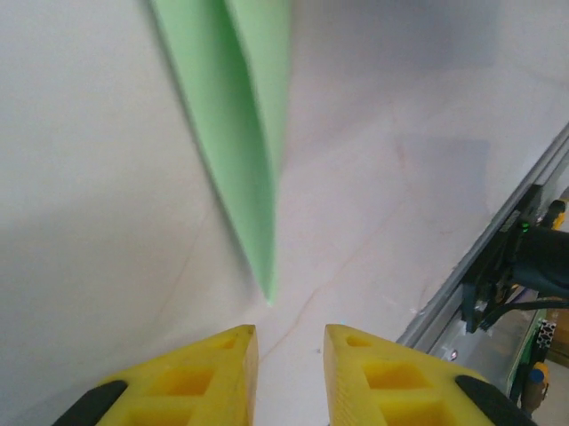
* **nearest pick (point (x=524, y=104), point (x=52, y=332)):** point (x=52, y=332)
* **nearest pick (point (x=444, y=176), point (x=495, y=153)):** point (x=444, y=176)
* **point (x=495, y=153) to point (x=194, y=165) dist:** 26.6 centimeters
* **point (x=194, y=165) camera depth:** 9.5 centimeters
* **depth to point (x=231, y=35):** 9.3 centimeters
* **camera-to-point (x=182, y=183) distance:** 9.4 centimeters
